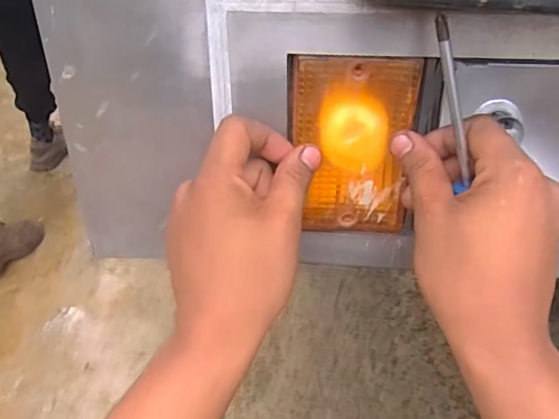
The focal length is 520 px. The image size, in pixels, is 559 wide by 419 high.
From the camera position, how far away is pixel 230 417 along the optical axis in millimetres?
1012

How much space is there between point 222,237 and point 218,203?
1.9 centimetres

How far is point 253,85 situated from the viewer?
31.9 cm

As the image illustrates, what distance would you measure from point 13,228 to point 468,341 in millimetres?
1377

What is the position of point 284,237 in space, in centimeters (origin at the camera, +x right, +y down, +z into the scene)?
(0.3, 1.6, 29.1)

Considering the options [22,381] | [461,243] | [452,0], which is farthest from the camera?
[22,381]

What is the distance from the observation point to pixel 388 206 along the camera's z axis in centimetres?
35.1

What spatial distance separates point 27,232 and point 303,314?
777 millimetres

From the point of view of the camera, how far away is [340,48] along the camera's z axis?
1.009ft

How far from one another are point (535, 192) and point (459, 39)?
9.6 cm

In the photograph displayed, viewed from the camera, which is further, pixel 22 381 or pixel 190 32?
pixel 22 381

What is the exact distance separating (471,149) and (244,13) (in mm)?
149

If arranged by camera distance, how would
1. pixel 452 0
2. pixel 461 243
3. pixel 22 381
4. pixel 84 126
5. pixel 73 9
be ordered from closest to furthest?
pixel 452 0, pixel 461 243, pixel 73 9, pixel 84 126, pixel 22 381

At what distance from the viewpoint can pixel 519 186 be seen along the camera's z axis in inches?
10.28

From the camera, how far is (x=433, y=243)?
0.280 metres

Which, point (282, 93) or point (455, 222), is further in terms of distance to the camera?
point (282, 93)

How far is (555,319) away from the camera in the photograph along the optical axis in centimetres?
120.9

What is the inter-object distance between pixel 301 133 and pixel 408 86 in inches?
2.77

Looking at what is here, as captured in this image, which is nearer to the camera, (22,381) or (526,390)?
(526,390)

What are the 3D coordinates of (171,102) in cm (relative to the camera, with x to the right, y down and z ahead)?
(-6.8, -6.7, 32.9)

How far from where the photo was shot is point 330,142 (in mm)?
333

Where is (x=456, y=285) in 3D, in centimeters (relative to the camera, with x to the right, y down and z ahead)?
(9.1, 3.9, 26.9)

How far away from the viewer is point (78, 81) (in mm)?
320
